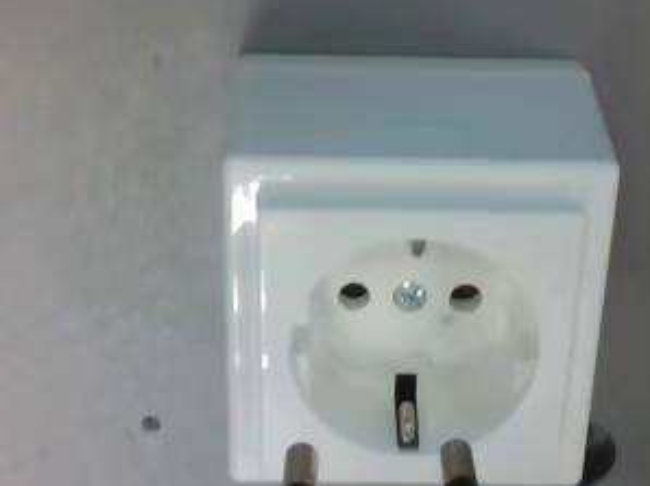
Quick one: the spot at [408, 75] or the spot at [83, 410], which is farther out from the camera? Reply in plain English.
=> I'd go with the spot at [83, 410].
If I'm looking through this camera, how far away is the spot at [92, 456]? Reply in plain English.
=> The depth is 279 millimetres.
Determine the distance from the spot at [83, 410] to the spot at [408, 75]. Reply in plain English.
=> Around 101 millimetres.
